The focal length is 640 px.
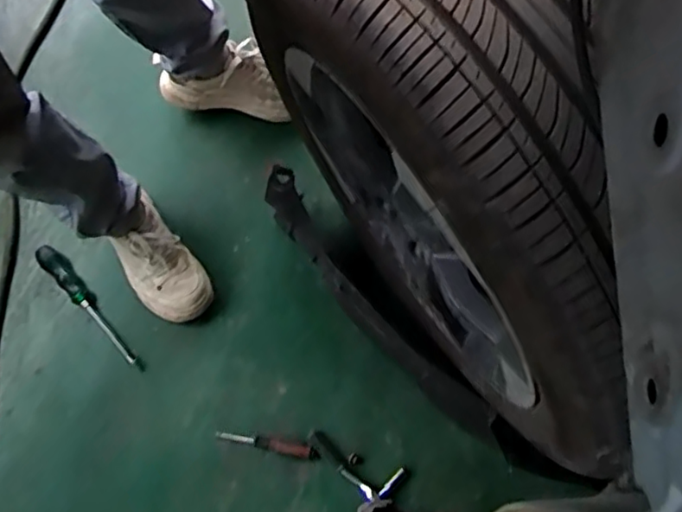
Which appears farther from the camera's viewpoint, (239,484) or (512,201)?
(239,484)

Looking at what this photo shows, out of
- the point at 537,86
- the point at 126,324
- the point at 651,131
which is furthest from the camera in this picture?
the point at 126,324

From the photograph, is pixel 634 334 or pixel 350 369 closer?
pixel 634 334

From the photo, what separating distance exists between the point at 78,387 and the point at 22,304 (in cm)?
16.0

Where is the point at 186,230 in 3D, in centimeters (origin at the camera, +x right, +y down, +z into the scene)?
(-24.9, -4.1, 102.9)

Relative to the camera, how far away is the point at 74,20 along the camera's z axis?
1.146m

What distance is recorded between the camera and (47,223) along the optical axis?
1057 mm

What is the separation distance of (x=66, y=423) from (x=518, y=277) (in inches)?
30.31

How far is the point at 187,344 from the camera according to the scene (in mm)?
996

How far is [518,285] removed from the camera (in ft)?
1.386

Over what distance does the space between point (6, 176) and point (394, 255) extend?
513 mm

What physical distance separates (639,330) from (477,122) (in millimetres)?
227

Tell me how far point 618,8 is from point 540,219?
183mm

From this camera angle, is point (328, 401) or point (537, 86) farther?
point (328, 401)

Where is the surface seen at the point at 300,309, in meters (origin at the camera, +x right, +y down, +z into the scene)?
(-0.063, 0.083, 1.001)

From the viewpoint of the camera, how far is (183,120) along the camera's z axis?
1.122 meters

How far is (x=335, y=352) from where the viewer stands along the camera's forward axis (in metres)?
0.972

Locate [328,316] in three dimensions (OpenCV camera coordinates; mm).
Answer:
(-20, 92, 982)

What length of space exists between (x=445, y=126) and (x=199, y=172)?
0.741 m

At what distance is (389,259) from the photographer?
95.0 cm

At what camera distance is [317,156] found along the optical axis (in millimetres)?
924

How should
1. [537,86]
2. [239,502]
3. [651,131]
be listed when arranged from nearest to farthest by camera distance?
1. [651,131]
2. [537,86]
3. [239,502]

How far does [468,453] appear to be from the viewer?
3.034ft
